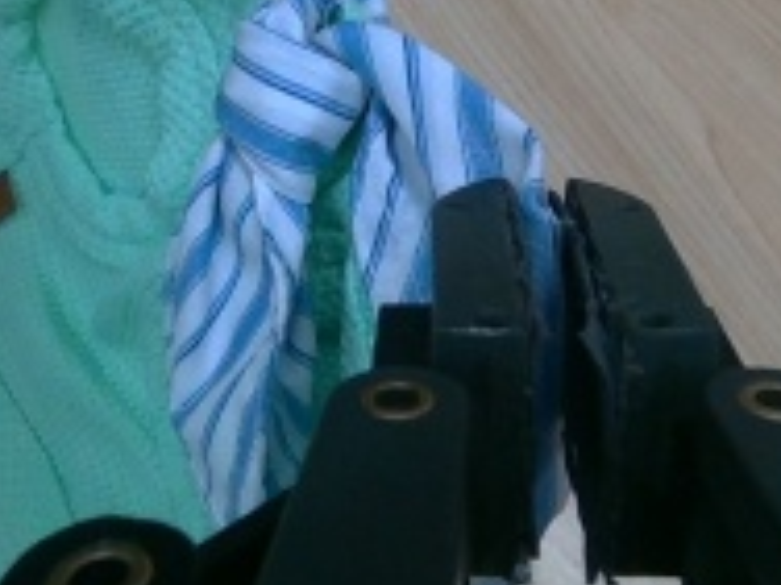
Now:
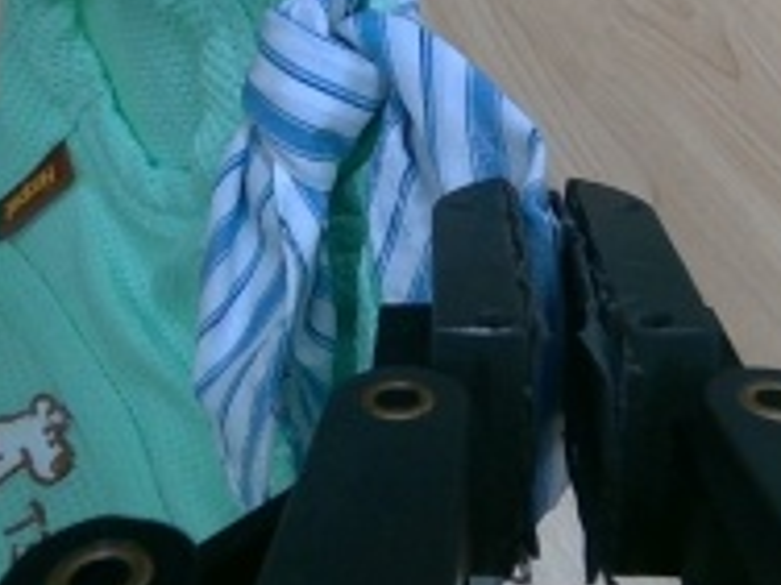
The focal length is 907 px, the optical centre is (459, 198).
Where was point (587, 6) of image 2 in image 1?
out of view
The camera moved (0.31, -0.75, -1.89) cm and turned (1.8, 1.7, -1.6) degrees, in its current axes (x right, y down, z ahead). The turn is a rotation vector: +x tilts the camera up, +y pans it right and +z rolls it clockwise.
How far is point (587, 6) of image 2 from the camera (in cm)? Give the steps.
In image 1: out of view, so can't triangulate
Depth by eye ≈ 28.5 cm
